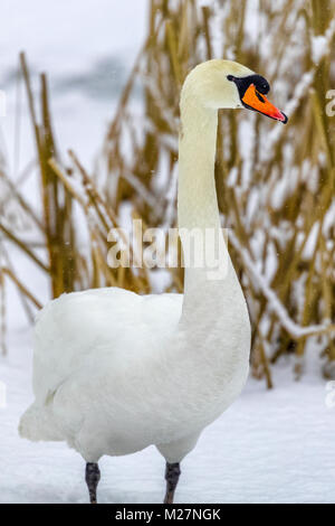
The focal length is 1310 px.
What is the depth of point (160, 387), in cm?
238.7
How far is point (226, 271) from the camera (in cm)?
240.5
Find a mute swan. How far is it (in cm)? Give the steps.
Pixel: (153, 338)
Endpoints: (89, 496), (247, 69)
Size in pixels = sqrt((247 - 89)**2 + (496 - 69)**2) = 455 px
True size ~ 84.0 cm
Distance from the camera = focal length * true size / size in pixels = 1310 * 84.0 / 455 = 241.8 cm
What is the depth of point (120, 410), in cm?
243.7
